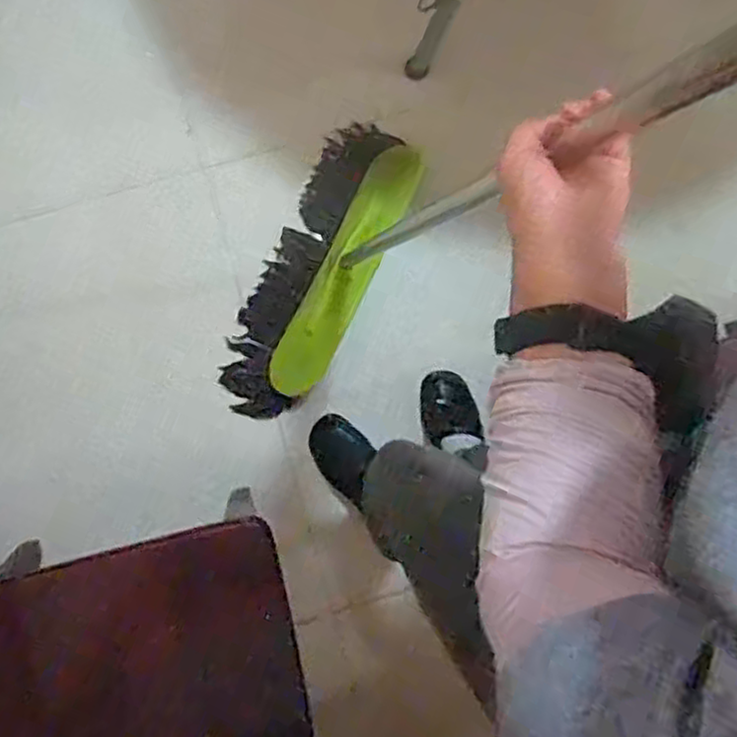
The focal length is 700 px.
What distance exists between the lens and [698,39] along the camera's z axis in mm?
1304

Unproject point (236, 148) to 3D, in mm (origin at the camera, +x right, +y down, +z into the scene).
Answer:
(-248, -413, 1266)

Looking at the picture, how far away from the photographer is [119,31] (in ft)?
4.52

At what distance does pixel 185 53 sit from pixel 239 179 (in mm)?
408

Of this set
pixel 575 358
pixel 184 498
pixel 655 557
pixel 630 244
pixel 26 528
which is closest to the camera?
pixel 655 557

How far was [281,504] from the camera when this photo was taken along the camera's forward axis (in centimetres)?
121.3

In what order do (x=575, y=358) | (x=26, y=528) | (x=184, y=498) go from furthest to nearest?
1. (x=184, y=498)
2. (x=26, y=528)
3. (x=575, y=358)

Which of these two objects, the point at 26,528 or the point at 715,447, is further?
the point at 26,528

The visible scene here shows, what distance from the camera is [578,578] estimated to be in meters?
0.34

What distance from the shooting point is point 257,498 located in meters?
1.21

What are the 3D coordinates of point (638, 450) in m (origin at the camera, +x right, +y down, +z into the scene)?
(0.127, 0.037, 0.374)

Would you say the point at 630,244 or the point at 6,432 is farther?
the point at 630,244

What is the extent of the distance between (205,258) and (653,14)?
91.3 centimetres

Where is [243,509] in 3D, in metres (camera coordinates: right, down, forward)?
(-0.212, 0.231, 1.187)

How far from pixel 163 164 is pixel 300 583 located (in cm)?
78.8

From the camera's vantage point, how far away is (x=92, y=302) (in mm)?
1155

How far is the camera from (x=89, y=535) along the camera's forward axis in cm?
111.2

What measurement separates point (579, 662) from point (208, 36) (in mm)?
1455

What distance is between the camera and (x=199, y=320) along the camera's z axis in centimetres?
120.4

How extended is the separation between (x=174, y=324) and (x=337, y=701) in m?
0.63

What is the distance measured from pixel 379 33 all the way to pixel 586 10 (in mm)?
406

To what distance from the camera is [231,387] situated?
3.988 ft

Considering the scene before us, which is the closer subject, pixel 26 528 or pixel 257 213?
pixel 26 528
